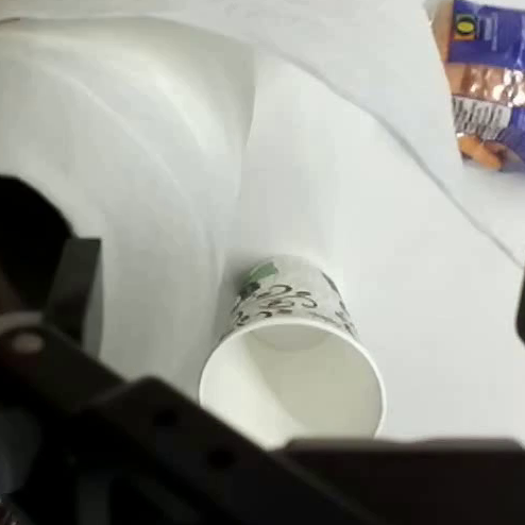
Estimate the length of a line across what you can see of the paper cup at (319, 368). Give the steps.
Real span ≈ 7.9 cm
Edge pixels: (227, 328), (383, 396)
Span in pixels = √((383 − 227)² + (396 − 328)²) = 170 px
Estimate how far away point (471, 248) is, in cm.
45.1
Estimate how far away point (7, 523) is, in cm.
46.2
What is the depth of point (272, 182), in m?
0.455
